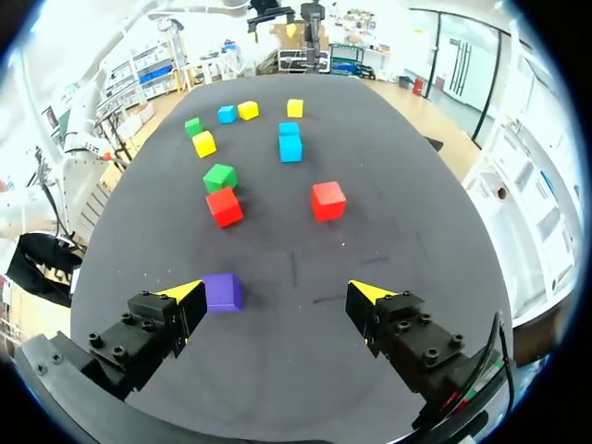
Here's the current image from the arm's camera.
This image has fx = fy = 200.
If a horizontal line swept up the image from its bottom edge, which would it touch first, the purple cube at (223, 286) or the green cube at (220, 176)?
the purple cube

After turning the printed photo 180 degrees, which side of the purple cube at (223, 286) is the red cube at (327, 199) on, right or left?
left

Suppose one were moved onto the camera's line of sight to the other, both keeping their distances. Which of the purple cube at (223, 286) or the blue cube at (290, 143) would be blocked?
the blue cube

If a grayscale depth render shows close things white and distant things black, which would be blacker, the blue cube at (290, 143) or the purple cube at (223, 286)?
the blue cube

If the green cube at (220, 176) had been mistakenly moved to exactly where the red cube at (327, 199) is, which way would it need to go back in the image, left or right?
left

